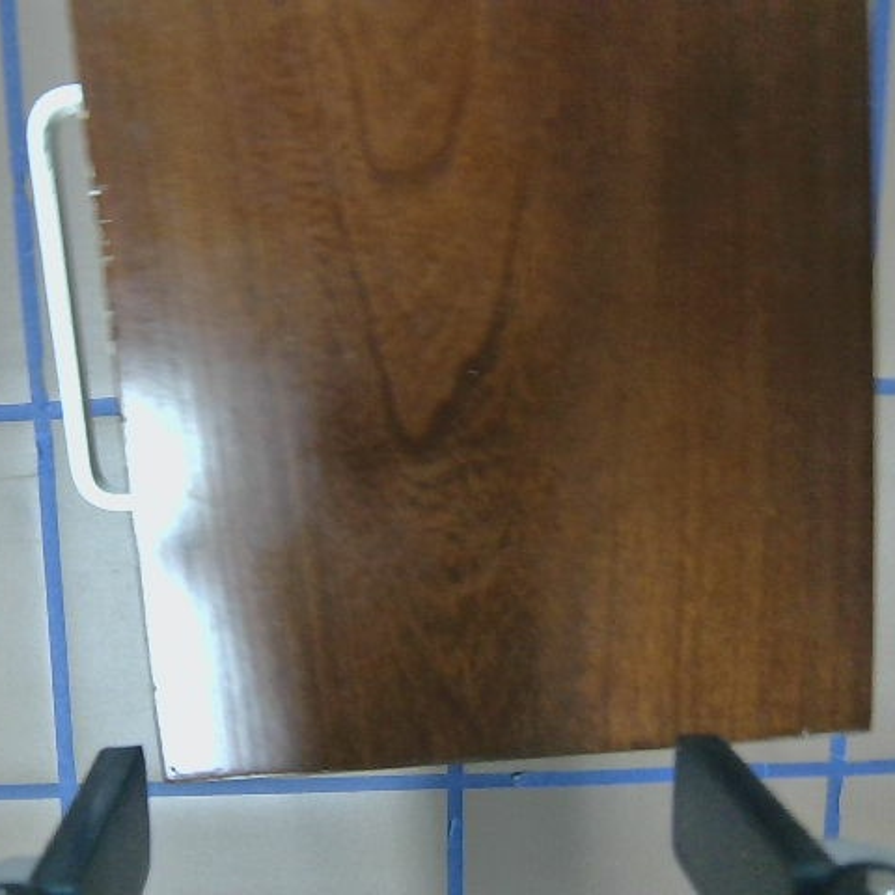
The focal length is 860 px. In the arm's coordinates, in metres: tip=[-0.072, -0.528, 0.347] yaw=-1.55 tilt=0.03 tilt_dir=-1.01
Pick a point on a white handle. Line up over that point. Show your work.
White handle: at (60, 103)
Spot straight below the gripper: (366, 573)
Gap right in the picture ≈ -0.121 m
Gap up in the picture ≈ 0.184 m
Picture right, in the arm's axes = (cos(yaw), sin(yaw)) = (cos(-1.55), sin(-1.55)) = (0.021, -1.000)
Picture up, in the arm's axes = (-sin(yaw), cos(yaw)) = (1.000, 0.021)
Move = gap right · picture right + gap up · picture up = -0.121 · (0.021, -1.000) + 0.184 · (1.000, 0.021) = (0.181, 0.125) m
Target = tip + move = (-0.072, -0.528) + (0.181, 0.125) = (0.109, -0.403) m
Length of the move = √(0.181² + 0.125²) = 0.220 m
Lined up already (within 0.02 m)? 0.220 ≥ 0.02, so no
